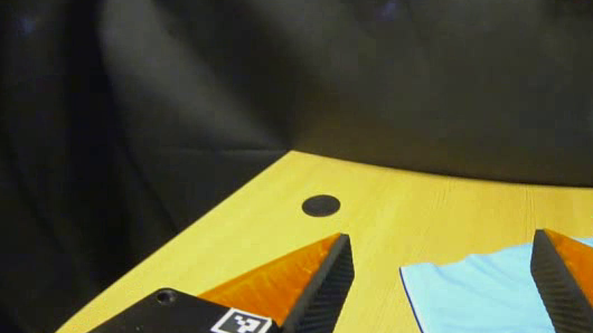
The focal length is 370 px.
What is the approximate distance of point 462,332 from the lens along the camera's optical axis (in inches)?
10.28

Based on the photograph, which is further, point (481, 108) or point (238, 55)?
point (238, 55)

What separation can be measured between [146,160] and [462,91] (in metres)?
0.613

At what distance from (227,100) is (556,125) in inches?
19.65

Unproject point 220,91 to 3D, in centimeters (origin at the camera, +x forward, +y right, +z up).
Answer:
(57.8, -13.1, 13.1)

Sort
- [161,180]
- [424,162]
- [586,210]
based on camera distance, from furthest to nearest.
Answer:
1. [161,180]
2. [424,162]
3. [586,210]

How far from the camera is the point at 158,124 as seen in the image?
0.647 meters

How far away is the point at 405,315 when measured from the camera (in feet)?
0.976

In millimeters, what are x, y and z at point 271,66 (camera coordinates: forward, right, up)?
(522, -43, 164)

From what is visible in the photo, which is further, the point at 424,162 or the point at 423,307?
the point at 424,162

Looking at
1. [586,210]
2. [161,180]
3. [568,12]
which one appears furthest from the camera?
[161,180]

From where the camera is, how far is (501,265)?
1.031 ft

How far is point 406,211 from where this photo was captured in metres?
0.432

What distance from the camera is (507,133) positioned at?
0.399m

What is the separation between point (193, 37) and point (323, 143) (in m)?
0.292

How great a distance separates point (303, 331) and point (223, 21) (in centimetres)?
52.5

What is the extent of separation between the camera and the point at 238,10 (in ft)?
1.623

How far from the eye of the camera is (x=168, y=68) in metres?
0.586

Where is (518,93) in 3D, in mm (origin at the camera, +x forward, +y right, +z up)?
(361, 265, 96)

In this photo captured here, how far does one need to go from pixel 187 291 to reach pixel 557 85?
1.675ft

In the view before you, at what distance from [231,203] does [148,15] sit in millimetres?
390

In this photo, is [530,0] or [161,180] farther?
[161,180]

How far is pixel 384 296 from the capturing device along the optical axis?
32.4 centimetres
